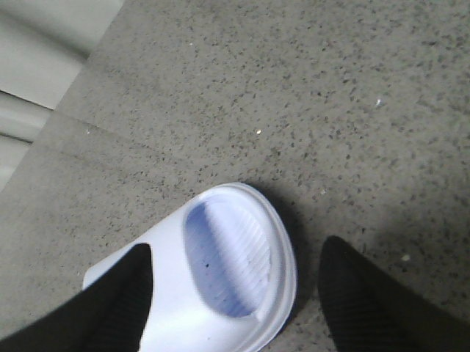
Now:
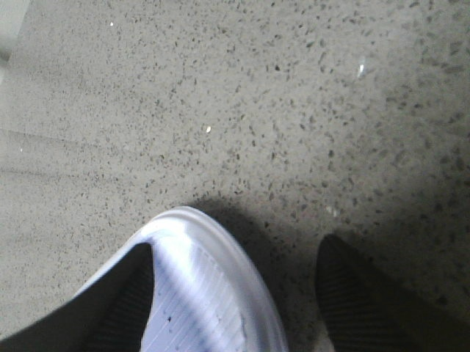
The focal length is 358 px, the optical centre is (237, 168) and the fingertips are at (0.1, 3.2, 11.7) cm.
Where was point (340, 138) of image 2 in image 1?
[356, 146]
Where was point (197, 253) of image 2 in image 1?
[241, 214]
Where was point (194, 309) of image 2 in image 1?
[232, 254]
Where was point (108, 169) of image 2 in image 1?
[169, 155]
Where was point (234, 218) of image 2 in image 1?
[270, 196]
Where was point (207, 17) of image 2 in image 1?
[272, 51]
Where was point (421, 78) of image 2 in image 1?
[416, 112]
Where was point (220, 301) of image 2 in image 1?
[252, 248]
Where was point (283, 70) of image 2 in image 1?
[323, 96]
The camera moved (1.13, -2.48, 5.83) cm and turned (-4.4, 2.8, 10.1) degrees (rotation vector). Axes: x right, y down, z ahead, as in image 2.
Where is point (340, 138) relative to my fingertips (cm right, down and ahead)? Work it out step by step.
Match in image 1: (356, 146)
Lens distortion: small
With the camera's turn undone = (356, 146) rotated by (4.4, -2.8, -10.1) degrees = (330, 100)
Shift in y = 100 - 138 = -38 px
Pixels from centre = 100 - 168 = -68 px
Depth = (focal length * move down - pixels from centre * move ahead) / shift = (358 * (-2.48) - (-68) * 5.83) / (-38) = (-887.84 - (-396.44)) / (-38) = -491.4 / (-38) = 12.9 cm
Right of the camera = (x - centre x) * depth / focal length = (340 - 237) * 12.9 / 358 = 3.7 cm
Down from the camera = (y - centre y) * depth / focal length = (138 - 168) * 12.9 / 358 = -1.1 cm
Offset = (right, down, depth) - fingertips = (3.7, -1.1, 12.9) - (0.1, 3.2, 11.7) = (3.6, -4.3, 1.2) cm
Would the fingertips close on that exact spot? no
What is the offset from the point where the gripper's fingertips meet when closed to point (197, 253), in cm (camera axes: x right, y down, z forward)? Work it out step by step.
Match in image 1: (241, 214)
Lens distortion: small
With the camera's turn undone = (241, 214) rotated by (4.4, -2.8, -10.1) degrees = (229, 187)
Shift in y = 187 - 253 = -66 px
Pixels from centre = 187 - 168 = 19 px
Depth = (focal length * move down - pixels from centre * move ahead) / shift = (358 * (-2.48) - 19 * 5.83) / (-66) = (-887.84 - 110.77) / (-66) = -998.61 / (-66) = 15.1 cm
Right of the camera = (x - centre x) * depth / focal length = (197 - 237) * 15.1 / 358 = -1.7 cm
Down from the camera = (y - centre y) * depth / focal length = (253 - 168) * 15.1 / 358 = 3.6 cm
Offset = (right, down, depth) - fingertips = (-1.7, 3.6, 15.1) - (0.1, 3.2, 11.7) = (-1.8, 0.4, 3.4) cm
Would the fingertips close on that exact spot? no
